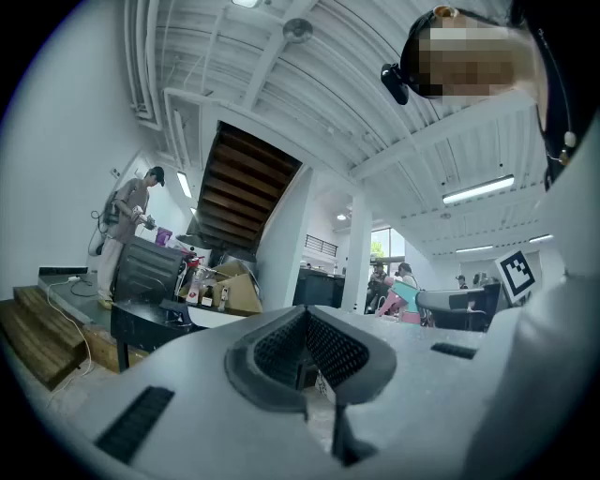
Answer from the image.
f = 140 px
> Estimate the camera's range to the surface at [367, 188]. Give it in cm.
Somewhere near 208 centimeters.
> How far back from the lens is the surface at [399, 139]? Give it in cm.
Depth: 129 centimeters.
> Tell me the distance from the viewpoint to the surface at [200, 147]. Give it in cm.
Depth: 158 centimeters.
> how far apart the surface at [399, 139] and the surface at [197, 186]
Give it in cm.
Close to 428 centimeters.
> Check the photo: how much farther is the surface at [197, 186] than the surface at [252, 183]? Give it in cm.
Roughly 106 centimeters farther from the camera.
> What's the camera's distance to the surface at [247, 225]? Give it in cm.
Its depth is about 254 centimeters.
